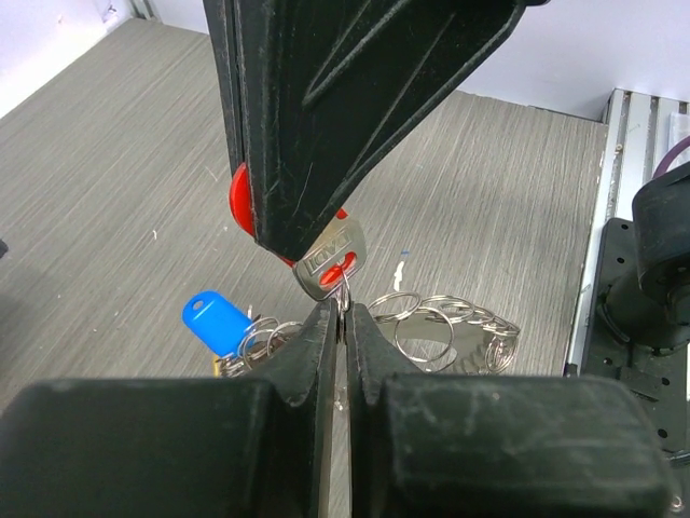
The spot at pixel (x=543, y=343) is at a depth of 35 centimetres.
The spot at pixel (x=391, y=284) lies at roughly 38 centimetres from the camera.
Measured from the camera, the spot at pixel (x=261, y=404) is 4 centimetres away.
